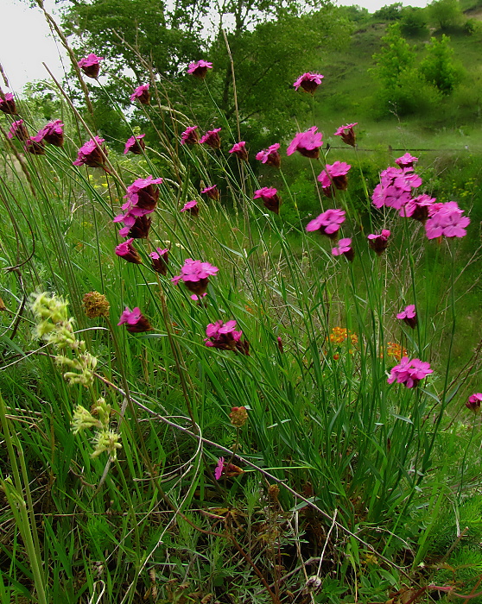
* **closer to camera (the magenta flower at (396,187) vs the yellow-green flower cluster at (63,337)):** yellow-green flower cluster
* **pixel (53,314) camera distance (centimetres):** 24.9
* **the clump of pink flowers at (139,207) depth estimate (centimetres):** 38.6
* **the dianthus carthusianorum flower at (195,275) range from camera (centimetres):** 37.0
